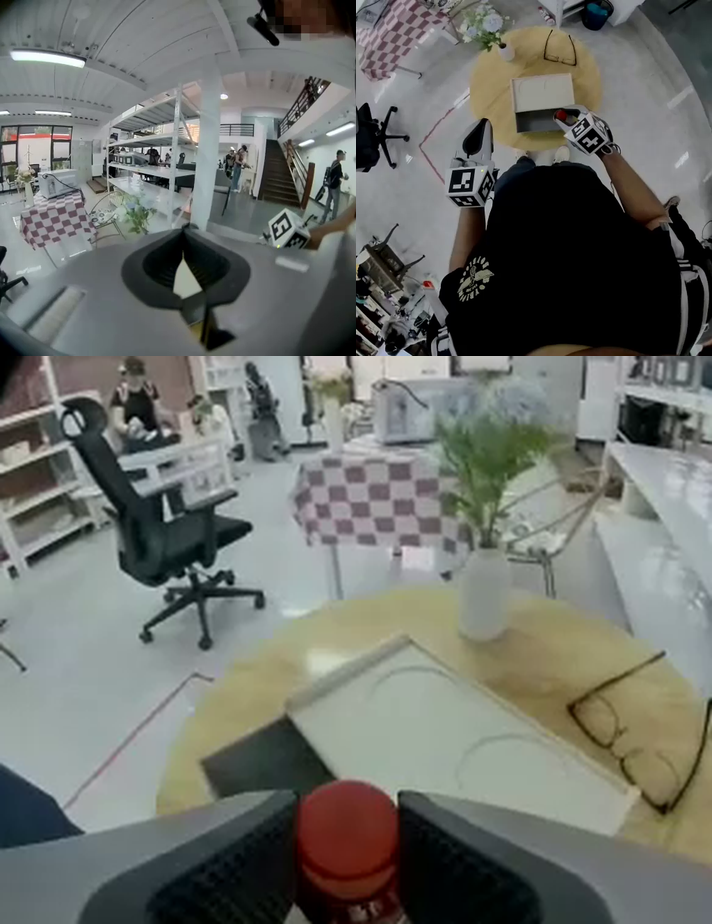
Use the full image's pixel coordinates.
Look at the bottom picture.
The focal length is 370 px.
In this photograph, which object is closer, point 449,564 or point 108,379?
point 449,564

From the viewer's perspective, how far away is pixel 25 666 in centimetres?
168.0

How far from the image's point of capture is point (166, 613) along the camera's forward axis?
1.75m

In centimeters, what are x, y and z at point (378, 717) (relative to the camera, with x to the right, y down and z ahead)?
(1.9, 6.3, 29.2)

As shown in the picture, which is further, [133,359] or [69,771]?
[133,359]

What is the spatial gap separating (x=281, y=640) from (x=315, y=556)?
6.361 feet

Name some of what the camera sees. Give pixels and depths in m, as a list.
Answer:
- small bottle [350,858]: 0.096 m

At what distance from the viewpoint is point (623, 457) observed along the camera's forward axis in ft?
5.38

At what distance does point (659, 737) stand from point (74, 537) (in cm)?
475.5

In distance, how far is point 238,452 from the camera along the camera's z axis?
15.303ft

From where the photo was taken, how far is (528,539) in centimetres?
126.8

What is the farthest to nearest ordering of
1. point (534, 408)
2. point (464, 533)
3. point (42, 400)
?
point (42, 400), point (464, 533), point (534, 408)

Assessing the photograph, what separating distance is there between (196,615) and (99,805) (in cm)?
110.8

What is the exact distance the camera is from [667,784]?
275mm

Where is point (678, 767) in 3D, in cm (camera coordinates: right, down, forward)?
(31.1, 12.8, 28.3)

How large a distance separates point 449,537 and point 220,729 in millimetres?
1050

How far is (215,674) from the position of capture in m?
1.54

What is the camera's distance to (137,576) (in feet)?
4.79
